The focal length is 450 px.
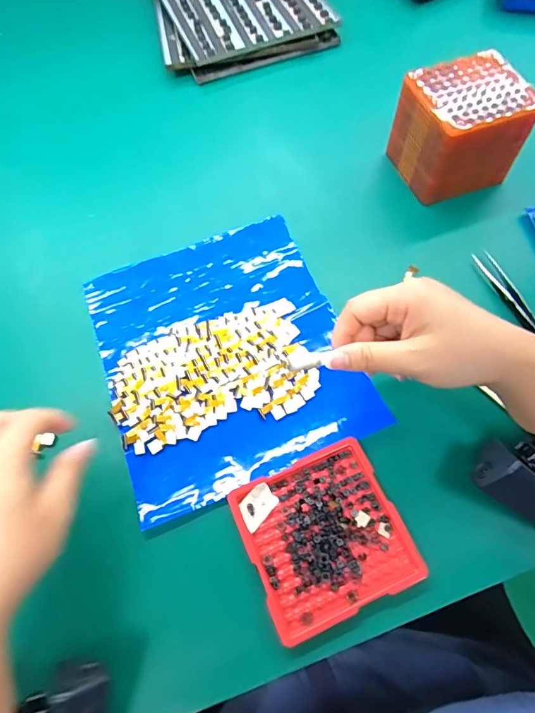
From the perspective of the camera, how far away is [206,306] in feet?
1.283

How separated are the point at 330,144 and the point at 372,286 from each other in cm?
18.5

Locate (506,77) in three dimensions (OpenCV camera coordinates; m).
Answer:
(0.202, -0.235, 0.379)

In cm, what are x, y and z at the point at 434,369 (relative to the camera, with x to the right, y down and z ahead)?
(9.9, 0.8, 26.6)

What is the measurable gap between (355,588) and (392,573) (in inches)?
1.01

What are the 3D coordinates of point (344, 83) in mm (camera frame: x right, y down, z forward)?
(88, -311, 512)

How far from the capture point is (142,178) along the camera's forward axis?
18.18 inches

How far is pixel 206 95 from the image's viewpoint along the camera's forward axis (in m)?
0.509

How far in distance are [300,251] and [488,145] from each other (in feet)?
0.593

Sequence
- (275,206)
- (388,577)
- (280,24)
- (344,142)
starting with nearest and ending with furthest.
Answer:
(388,577)
(275,206)
(344,142)
(280,24)

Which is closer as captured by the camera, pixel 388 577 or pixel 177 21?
pixel 388 577

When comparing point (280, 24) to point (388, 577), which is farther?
point (280, 24)

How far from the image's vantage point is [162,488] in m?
0.320

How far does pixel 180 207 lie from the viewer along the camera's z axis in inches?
17.19

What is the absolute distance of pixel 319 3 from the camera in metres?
0.538

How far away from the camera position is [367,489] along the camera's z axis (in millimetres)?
309

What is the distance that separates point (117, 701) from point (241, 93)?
1.838ft

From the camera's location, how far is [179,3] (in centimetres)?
55.7

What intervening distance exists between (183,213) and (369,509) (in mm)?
313

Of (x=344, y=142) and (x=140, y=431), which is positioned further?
(x=344, y=142)

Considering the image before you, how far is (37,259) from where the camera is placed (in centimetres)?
43.0

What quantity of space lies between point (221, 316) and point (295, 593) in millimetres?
217

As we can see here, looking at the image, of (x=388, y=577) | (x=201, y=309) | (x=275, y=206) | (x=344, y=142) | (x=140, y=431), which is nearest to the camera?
(x=388, y=577)
